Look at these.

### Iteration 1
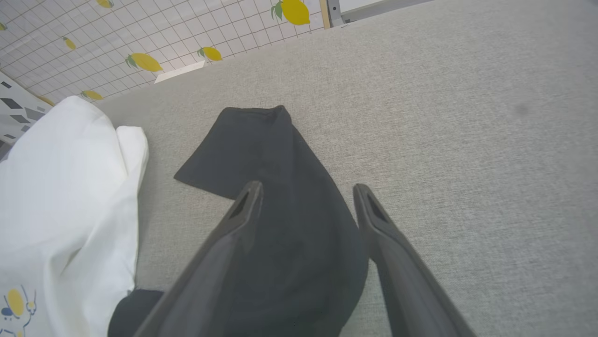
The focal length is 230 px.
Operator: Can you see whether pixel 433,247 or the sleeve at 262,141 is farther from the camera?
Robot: the sleeve at 262,141
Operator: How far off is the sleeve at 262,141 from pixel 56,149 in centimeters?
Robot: ~23.6 centimetres
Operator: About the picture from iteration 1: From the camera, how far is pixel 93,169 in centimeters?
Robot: ~23.1 centimetres

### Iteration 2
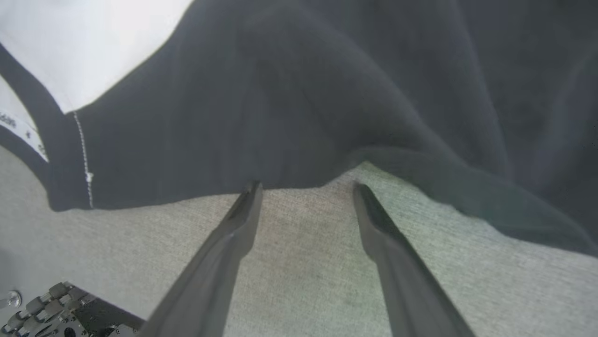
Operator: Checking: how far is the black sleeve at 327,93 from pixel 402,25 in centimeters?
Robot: ~4.1 centimetres
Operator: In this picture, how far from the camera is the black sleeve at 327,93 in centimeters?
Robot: ~9.9 centimetres
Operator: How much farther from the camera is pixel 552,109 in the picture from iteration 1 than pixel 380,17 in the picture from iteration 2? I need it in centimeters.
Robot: 9.1 centimetres
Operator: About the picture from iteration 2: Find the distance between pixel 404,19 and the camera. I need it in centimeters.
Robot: ~9.3 centimetres
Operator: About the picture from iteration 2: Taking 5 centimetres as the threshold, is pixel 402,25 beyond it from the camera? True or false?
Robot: true
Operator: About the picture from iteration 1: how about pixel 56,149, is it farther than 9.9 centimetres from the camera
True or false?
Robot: true
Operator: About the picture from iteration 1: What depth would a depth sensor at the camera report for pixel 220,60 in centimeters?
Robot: ~86.3 centimetres
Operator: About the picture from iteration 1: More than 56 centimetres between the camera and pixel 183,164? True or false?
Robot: false
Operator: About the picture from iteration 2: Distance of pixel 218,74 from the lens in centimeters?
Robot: ~10.6 centimetres
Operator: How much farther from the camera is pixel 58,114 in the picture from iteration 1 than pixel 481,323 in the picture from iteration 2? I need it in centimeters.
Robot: 17.0 centimetres
